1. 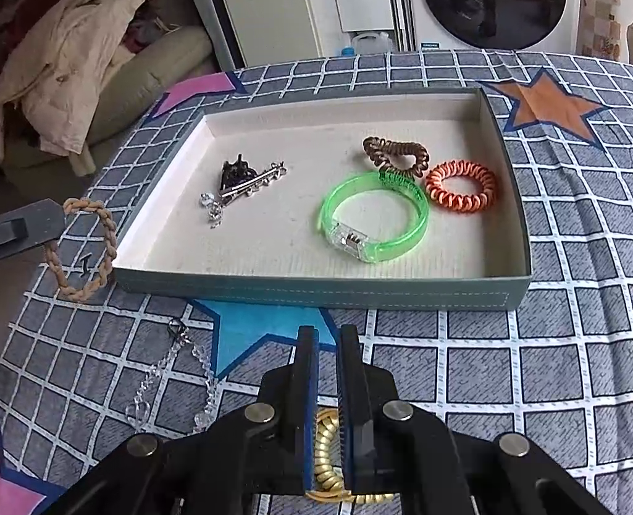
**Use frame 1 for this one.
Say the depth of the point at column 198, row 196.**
0.342 m from the camera.

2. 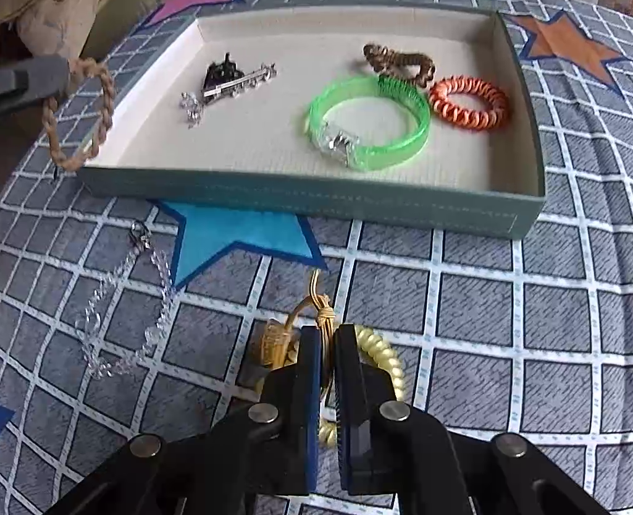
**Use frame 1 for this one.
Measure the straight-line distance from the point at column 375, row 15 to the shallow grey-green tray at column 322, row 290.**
Looks like 1.312 m.

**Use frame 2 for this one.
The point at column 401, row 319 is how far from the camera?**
Approximately 0.173 m.

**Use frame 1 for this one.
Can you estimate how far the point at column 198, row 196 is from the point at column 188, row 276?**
It's about 0.127 m.

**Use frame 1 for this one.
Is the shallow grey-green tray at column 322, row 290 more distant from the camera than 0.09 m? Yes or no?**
yes

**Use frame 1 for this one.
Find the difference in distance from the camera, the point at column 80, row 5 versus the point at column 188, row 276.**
Around 0.671 m deeper.

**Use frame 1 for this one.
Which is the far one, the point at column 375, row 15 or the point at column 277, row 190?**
It's the point at column 375, row 15.

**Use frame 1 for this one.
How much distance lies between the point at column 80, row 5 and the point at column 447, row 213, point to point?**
It's about 1.401 m.

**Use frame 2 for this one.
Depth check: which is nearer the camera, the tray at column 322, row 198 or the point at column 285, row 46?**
the tray at column 322, row 198

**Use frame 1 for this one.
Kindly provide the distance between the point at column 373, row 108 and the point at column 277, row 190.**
Straight line: 0.127 m.

